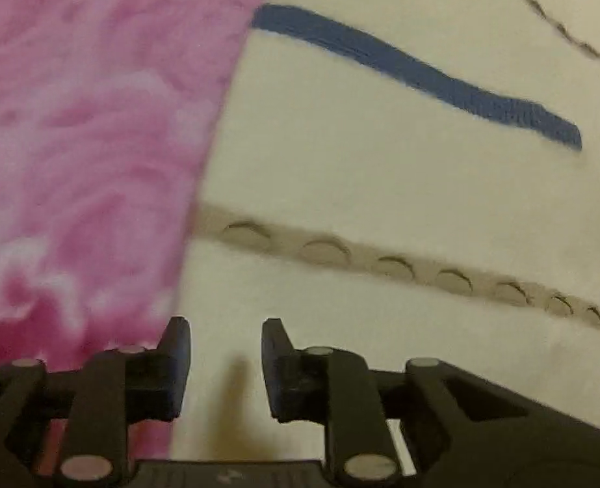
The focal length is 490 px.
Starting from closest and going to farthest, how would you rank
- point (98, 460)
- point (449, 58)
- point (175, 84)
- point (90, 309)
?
point (98, 460) → point (90, 309) → point (175, 84) → point (449, 58)

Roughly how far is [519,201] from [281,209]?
5.84 inches

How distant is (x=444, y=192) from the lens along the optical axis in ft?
0.836

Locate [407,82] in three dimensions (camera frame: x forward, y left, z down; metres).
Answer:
(0.266, -0.065, -0.092)

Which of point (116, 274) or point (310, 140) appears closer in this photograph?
point (116, 274)

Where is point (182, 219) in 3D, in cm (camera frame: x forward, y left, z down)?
(21.9, 5.4, -1.1)

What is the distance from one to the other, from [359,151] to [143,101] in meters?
0.113

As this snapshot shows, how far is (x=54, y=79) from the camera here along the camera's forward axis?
214 mm

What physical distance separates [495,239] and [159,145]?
18.6 centimetres

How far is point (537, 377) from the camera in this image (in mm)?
243

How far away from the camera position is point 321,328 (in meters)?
0.208

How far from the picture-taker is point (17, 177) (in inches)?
7.77

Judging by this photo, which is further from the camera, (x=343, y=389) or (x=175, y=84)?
(x=175, y=84)

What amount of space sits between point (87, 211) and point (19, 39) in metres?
0.109

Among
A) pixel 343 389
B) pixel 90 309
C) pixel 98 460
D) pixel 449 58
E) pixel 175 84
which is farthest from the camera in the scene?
pixel 449 58

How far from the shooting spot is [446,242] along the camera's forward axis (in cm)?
24.7

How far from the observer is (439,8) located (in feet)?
0.962

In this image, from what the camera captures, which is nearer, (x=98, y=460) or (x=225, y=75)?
(x=98, y=460)

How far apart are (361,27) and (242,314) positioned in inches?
7.09

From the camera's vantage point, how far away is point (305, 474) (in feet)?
0.210

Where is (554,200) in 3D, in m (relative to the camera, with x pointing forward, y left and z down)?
(0.280, -0.165, -0.025)

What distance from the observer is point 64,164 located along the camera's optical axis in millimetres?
207

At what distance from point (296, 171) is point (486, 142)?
4.92 inches
